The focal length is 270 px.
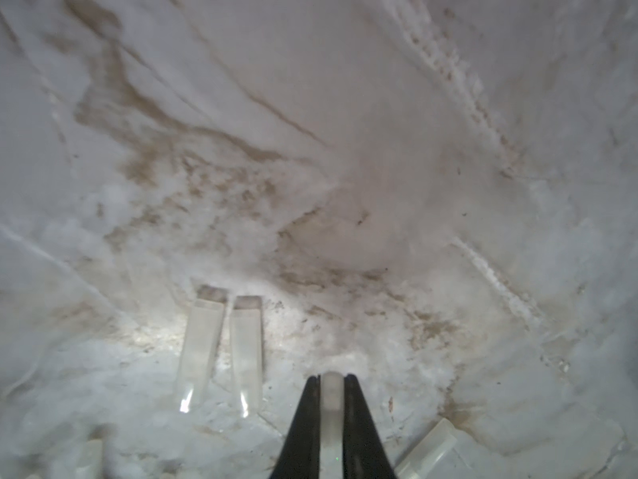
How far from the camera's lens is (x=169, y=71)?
0.269 ft

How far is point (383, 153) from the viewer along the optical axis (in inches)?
3.73

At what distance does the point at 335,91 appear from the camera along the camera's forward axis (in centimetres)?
8.7

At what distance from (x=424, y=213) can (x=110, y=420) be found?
15.6cm

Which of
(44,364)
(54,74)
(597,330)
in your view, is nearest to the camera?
(54,74)

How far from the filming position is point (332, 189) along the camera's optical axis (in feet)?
0.32

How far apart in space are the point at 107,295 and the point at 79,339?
2.1cm

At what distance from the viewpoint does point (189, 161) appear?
0.09 meters

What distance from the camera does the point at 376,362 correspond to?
12.5 cm

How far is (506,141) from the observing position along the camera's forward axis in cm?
9.7

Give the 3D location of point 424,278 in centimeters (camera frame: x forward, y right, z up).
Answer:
(11.3, 4.5, -1.6)

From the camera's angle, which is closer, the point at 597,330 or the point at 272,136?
the point at 272,136

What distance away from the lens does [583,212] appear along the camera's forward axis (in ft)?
0.36

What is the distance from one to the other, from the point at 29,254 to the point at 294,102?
10.1cm

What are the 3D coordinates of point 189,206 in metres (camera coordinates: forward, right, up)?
(0.095, -0.045, 0.010)

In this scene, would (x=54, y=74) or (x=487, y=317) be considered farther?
(x=487, y=317)

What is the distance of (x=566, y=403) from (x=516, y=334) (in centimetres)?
6.6
